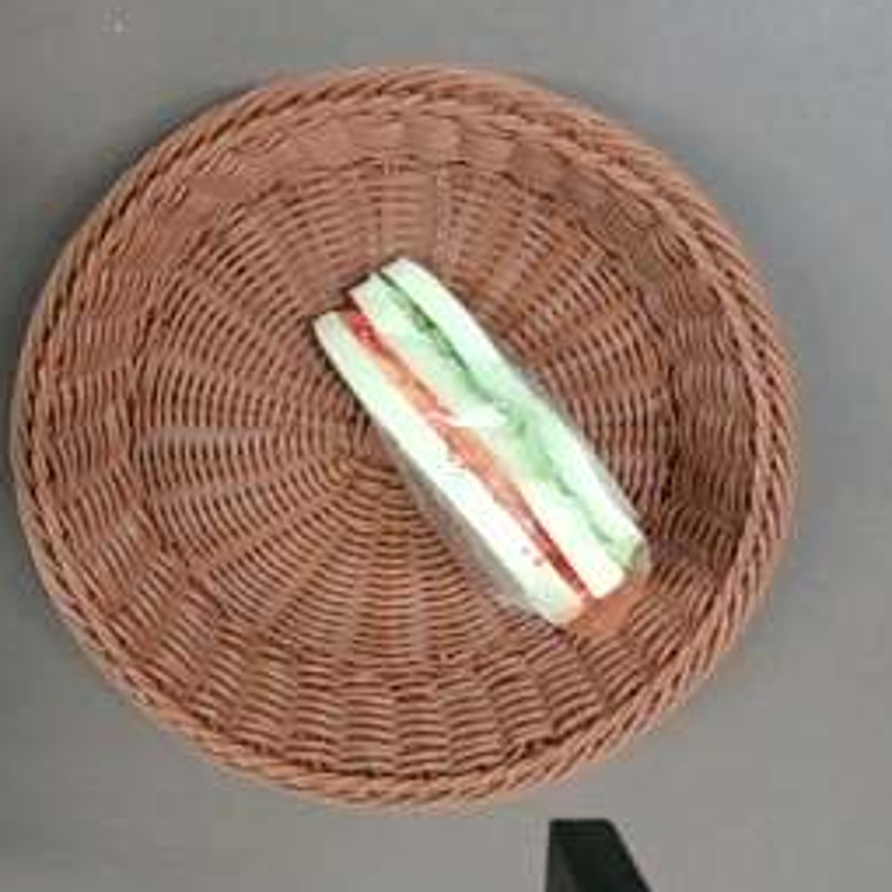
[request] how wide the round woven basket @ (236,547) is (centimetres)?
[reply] roughly 28.6 centimetres
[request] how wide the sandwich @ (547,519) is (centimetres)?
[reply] roughly 5.1 centimetres
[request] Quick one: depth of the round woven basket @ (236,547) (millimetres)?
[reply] roughly 564 millimetres
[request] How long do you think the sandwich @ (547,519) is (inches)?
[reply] roughly 6.0 inches
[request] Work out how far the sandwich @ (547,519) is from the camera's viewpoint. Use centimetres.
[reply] roughly 44.6 centimetres
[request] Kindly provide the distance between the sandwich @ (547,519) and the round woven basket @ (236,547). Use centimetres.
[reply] roughly 16.4 centimetres
